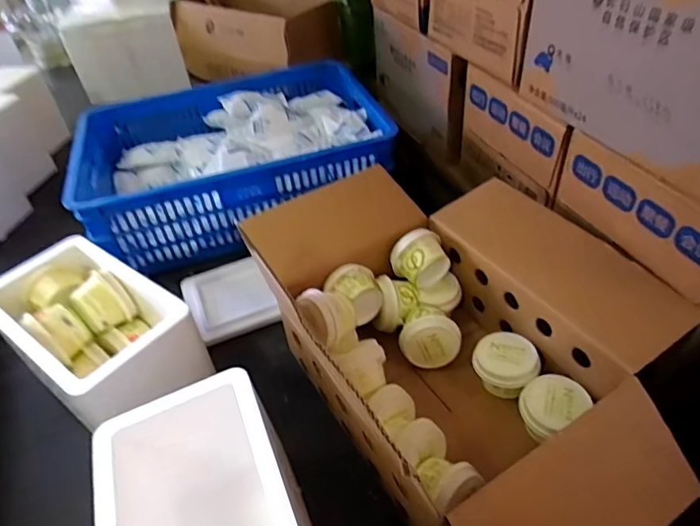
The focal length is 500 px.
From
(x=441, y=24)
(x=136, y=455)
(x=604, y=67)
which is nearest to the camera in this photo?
(x=136, y=455)

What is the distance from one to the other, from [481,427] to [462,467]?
0.15m

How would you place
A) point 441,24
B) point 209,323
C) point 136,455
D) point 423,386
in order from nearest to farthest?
point 136,455
point 423,386
point 209,323
point 441,24

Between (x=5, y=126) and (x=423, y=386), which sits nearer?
(x=423, y=386)

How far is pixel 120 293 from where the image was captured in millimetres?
702

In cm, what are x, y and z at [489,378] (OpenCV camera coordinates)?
(18.8, 15.6, 67.1)

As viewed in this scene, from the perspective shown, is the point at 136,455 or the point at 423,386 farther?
the point at 423,386

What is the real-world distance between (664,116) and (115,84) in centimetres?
146.3

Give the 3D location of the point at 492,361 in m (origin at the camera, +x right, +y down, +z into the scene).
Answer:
(0.193, 0.134, 0.675)

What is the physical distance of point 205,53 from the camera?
1.38 meters

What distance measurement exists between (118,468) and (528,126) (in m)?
0.72

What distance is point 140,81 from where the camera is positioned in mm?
1498

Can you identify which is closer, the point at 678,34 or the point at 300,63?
the point at 678,34

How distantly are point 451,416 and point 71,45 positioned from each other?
1460 mm

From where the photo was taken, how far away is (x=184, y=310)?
0.64 meters

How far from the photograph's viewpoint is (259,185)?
913 mm

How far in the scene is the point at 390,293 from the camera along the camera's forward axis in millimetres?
748

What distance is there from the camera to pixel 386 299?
74.8 centimetres

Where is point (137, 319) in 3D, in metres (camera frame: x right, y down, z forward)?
(-0.315, 0.084, 0.739)

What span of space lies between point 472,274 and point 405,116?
587 millimetres

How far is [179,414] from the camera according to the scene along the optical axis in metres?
0.53

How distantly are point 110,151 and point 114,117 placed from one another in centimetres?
8.6

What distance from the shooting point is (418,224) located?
2.532 ft
